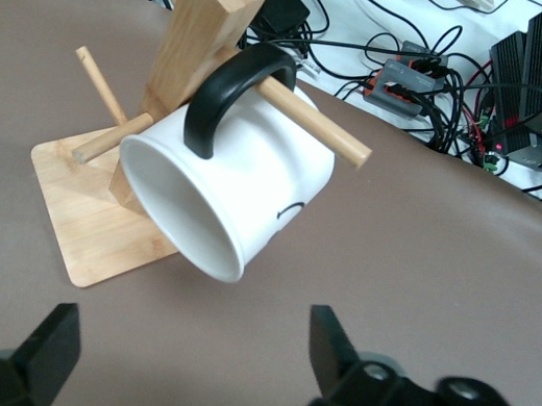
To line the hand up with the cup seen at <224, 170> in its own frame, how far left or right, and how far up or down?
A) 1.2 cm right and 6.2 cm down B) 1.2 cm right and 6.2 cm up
B) 1.2 cm right and 6.2 cm up

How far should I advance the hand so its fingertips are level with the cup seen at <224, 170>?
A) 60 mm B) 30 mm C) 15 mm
B) 30 mm

